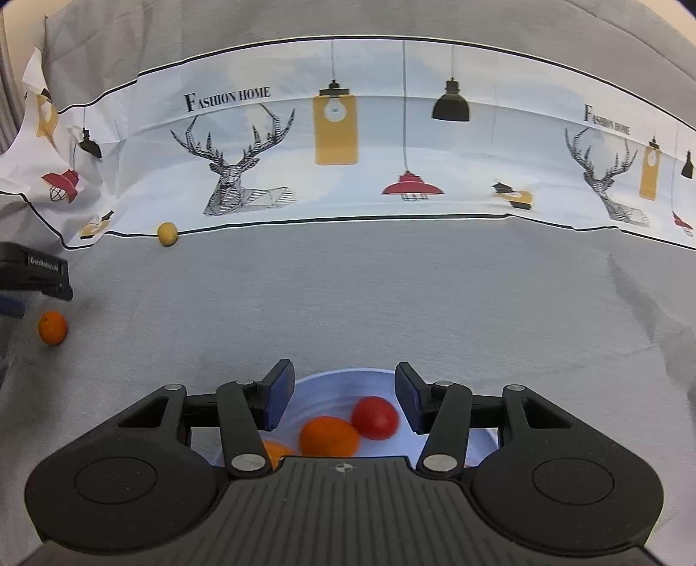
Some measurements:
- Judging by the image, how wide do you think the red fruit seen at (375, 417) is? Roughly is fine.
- 3 centimeters
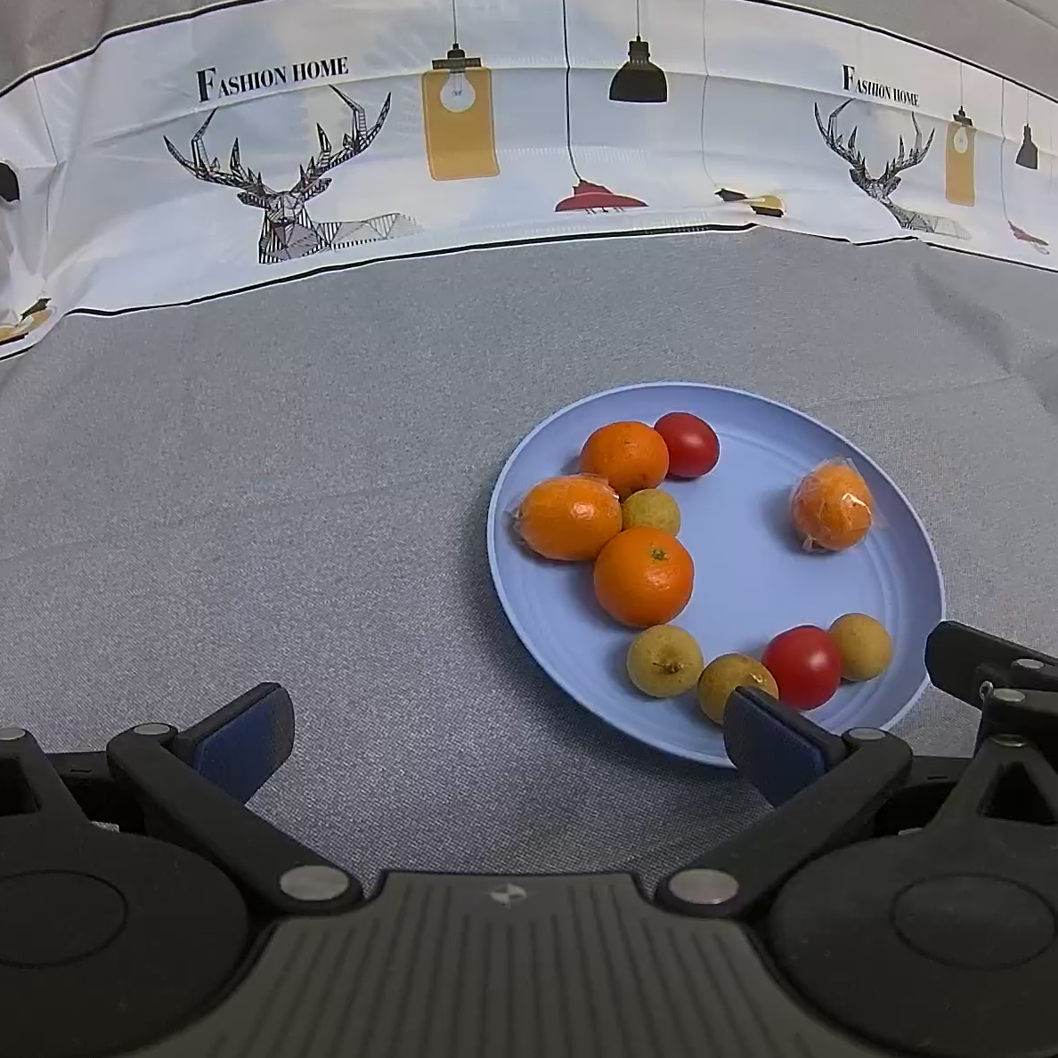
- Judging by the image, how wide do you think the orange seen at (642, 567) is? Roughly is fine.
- 4 centimeters
